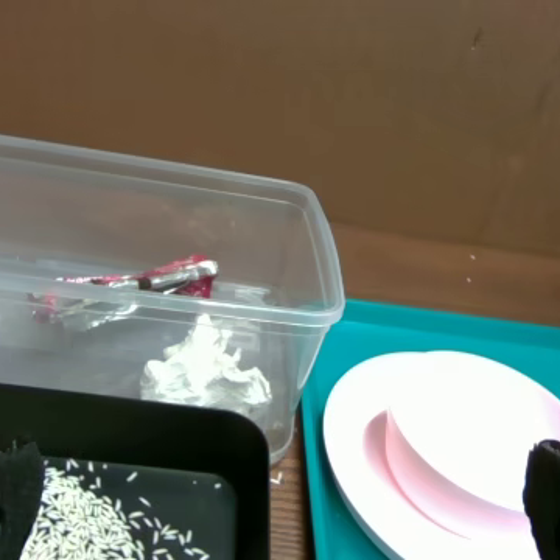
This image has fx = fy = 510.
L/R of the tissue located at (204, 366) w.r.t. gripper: left
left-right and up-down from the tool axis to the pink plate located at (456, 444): 11 centimeters right, 16 centimeters down
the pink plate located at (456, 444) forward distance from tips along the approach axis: 17 centimeters
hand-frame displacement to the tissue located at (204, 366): 4 centimeters left, 9 centimeters down, 15 centimeters forward
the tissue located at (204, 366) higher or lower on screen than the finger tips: higher
